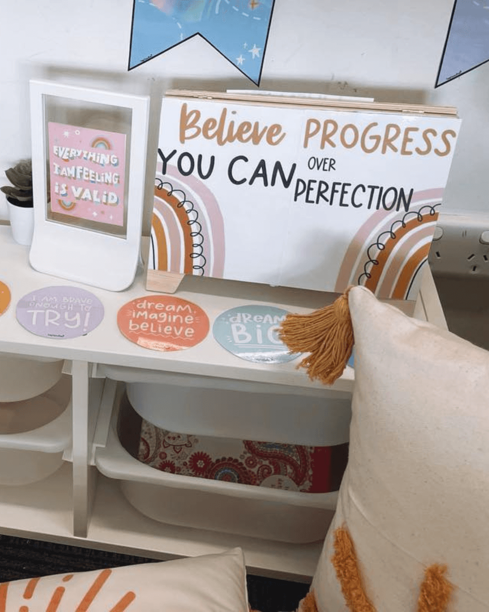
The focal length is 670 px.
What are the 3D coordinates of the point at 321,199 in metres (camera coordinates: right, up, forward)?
(0.11, 0.15, 0.94)

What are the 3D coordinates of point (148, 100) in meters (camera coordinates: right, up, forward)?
(-0.13, 0.28, 0.93)

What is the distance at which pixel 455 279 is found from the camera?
1.23 m

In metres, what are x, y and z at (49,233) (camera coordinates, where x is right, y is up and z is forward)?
(-0.31, 0.11, 1.05)

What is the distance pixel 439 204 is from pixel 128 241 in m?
0.46

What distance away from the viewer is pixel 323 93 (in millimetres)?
1045

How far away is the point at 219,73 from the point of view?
1032 millimetres

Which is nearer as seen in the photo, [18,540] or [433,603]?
[433,603]

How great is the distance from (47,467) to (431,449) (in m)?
0.81

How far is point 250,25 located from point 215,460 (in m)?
0.72

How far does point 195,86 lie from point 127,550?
32.2 inches

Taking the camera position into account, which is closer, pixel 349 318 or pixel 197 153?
pixel 349 318

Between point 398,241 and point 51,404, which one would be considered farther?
point 51,404

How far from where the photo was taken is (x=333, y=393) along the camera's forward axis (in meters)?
0.99

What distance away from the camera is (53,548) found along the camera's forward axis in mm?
1280

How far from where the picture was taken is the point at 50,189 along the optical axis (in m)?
1.04

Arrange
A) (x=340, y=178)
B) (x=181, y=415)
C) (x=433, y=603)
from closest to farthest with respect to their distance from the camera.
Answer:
(x=433, y=603), (x=340, y=178), (x=181, y=415)

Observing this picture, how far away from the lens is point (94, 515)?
122 cm

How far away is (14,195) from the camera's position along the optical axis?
1.08 m

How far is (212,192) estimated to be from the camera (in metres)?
0.96

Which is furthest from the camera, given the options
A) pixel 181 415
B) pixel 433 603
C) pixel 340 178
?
pixel 181 415

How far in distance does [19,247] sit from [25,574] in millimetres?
606
